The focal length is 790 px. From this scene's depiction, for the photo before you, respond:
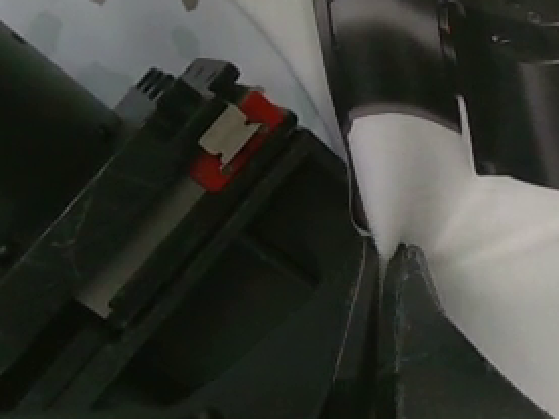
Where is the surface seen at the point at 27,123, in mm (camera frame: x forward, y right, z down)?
(150, -44, -16)

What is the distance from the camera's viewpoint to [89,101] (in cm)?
16.4

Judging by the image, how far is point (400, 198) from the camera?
0.519ft

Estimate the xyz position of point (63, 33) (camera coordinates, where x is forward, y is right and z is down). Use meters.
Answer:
(0.247, -0.064, -0.053)

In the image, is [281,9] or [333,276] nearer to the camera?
[333,276]

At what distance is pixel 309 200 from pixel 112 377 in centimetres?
4.8

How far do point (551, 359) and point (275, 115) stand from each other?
9.3cm

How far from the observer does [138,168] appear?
141 millimetres

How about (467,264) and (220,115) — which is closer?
(220,115)

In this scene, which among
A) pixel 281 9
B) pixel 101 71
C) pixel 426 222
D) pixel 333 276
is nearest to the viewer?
pixel 333 276

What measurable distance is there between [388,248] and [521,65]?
47mm

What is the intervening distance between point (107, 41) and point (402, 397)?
0.19m

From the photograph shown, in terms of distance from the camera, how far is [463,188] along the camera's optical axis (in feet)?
0.56

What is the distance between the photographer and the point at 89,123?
158mm

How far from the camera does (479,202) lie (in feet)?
0.58

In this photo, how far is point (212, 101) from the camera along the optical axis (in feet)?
0.47

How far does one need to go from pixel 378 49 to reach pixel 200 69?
1.54 inches

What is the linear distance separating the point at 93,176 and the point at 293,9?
0.290ft

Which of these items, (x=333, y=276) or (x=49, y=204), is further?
(x=49, y=204)

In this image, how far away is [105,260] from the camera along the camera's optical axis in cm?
14.2

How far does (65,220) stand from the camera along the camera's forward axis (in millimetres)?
139

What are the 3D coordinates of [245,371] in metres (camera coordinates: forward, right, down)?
(0.091, -0.003, 0.018)

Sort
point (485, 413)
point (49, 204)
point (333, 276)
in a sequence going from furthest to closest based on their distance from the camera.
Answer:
point (49, 204), point (333, 276), point (485, 413)
